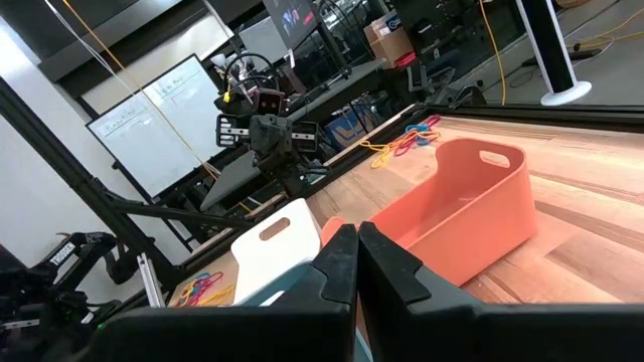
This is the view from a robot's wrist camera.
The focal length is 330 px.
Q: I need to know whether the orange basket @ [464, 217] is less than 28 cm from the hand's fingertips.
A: yes
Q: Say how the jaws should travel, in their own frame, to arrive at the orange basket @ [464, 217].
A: right 10.2 cm, down 6.8 cm, forward 14.9 cm
